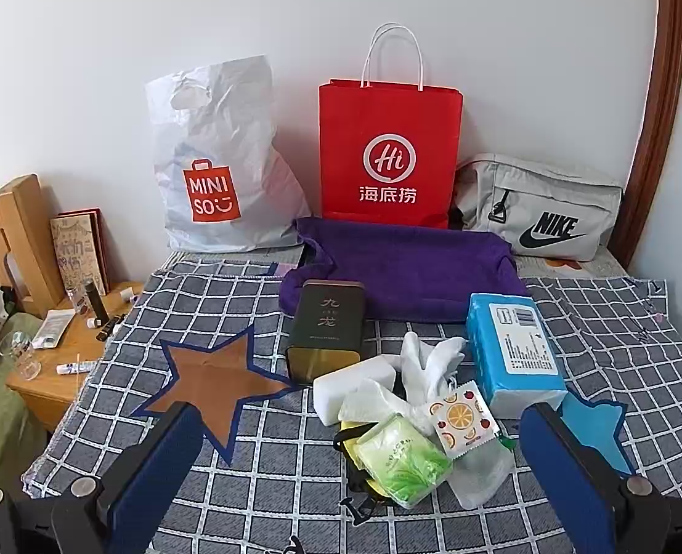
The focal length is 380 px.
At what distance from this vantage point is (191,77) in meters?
0.45

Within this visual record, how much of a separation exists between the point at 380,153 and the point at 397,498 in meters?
0.50

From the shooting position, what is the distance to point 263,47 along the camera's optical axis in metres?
0.59

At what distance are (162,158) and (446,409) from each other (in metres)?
0.55

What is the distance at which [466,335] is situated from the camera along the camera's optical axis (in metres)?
0.48

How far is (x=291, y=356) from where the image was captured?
1.292ft

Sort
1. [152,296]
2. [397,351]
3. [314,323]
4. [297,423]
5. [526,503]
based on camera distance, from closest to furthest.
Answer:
[526,503] → [297,423] → [314,323] → [397,351] → [152,296]

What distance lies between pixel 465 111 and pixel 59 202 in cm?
96.5

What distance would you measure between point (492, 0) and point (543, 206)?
40.6cm

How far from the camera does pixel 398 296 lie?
19.43 inches

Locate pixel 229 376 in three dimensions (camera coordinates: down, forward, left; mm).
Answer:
(114, 418, 131)

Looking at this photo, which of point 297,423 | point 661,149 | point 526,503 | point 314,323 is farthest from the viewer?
point 661,149

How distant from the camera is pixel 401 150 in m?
0.59

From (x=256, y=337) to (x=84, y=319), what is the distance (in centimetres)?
56.4

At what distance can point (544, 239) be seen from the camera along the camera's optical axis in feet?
2.05

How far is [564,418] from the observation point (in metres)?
0.36

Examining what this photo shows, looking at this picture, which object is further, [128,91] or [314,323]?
[128,91]

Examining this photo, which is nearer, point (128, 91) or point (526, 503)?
point (526, 503)

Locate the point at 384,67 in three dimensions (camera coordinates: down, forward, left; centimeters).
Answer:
(-38.3, 61.2, -7.4)

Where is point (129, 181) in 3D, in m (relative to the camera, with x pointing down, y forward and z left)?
(-0.217, 0.738, 0.475)

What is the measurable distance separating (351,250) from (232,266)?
200mm

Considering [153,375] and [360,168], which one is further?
[360,168]

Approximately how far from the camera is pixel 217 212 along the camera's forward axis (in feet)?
1.86
